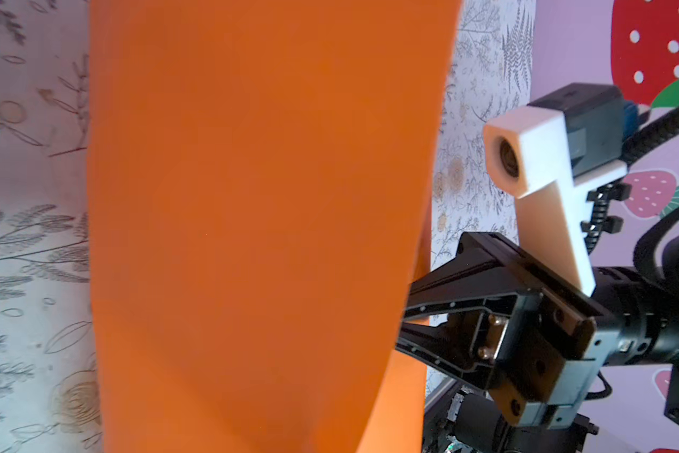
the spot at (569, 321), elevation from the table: 16 cm.
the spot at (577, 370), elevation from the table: 17 cm.
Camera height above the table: 20 cm.
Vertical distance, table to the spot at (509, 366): 14 cm.
